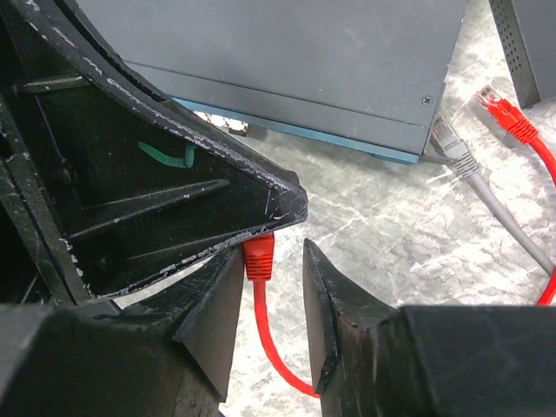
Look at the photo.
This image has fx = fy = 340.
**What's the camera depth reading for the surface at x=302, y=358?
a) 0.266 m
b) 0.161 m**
a

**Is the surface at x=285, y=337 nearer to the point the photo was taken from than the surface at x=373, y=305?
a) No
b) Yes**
a

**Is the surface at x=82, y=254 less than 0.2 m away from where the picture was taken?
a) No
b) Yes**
b

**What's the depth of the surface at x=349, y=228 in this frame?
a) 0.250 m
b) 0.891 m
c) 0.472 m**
a

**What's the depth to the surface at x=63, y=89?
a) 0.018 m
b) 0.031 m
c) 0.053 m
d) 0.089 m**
d

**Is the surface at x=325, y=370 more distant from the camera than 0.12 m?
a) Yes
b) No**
b

